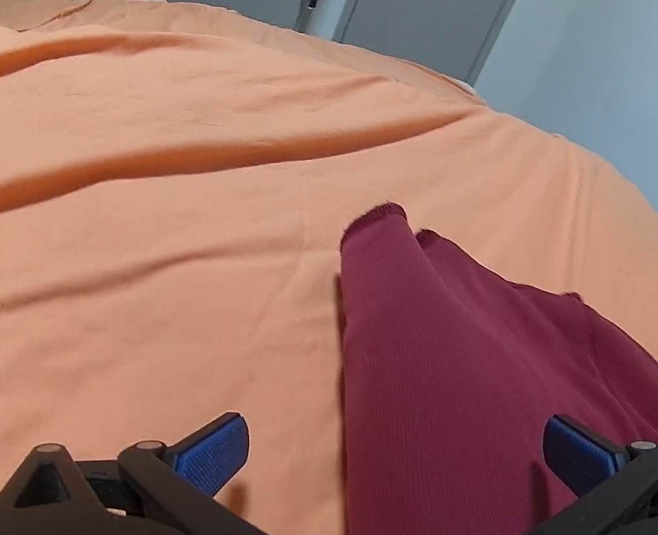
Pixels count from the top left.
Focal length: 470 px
closer to viewer pixel (x=223, y=457) vs pixel (x=254, y=24):
Pixel (x=223, y=457).
lens-to-pixel (x=584, y=392) distance:
204 millimeters.
pixel (x=278, y=477) distance from viewpoint:
169 millimeters.
lens-to-pixel (x=221, y=184) distance:
324 millimeters.
camera-to-pixel (x=246, y=375) distance:
201 millimeters.
pixel (x=83, y=321) distance to camera:
195 millimeters.
